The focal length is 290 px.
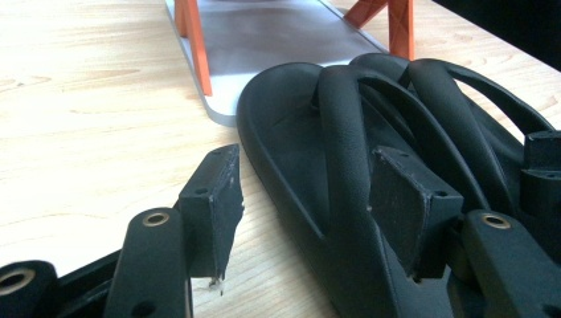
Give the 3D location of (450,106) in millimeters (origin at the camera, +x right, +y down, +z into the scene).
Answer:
(115, -36, 194)

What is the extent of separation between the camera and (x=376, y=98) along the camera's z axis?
234mm

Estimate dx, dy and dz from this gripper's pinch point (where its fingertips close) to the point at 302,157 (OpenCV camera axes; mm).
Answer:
(6, -9, 90)

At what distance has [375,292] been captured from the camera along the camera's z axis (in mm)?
120

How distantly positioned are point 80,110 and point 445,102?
10.97 inches

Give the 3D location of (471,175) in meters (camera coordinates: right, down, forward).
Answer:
(0.118, 0.010, 0.176)

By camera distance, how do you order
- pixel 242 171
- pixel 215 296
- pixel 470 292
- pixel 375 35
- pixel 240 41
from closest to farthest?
pixel 470 292
pixel 215 296
pixel 242 171
pixel 240 41
pixel 375 35

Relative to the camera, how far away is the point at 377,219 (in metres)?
0.10

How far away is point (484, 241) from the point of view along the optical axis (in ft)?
0.20

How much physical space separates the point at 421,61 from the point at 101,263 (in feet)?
0.80

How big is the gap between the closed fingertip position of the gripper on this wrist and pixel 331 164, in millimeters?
47

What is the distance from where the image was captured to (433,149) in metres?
0.20

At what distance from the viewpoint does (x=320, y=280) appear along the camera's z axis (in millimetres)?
153

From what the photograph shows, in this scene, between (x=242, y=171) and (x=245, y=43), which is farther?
(x=245, y=43)

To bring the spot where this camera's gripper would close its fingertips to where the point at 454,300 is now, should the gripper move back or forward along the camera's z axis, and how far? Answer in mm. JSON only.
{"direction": "back", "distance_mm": 45}

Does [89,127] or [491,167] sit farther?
[89,127]

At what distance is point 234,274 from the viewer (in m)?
0.16

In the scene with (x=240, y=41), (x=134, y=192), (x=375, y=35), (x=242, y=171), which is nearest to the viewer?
(x=134, y=192)

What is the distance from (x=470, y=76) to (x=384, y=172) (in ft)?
0.63

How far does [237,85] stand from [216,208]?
0.21 meters

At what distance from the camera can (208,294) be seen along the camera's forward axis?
154 mm

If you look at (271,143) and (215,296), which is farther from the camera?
(271,143)

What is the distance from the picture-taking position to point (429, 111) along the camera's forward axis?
199mm

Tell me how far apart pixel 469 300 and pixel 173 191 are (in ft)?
0.57

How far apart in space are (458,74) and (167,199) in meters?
0.24

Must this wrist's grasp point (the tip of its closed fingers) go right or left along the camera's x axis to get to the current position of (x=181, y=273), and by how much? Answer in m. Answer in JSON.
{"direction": "left", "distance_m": 0.028}

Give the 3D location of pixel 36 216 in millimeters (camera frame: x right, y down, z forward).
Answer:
(-145, 34, 169)
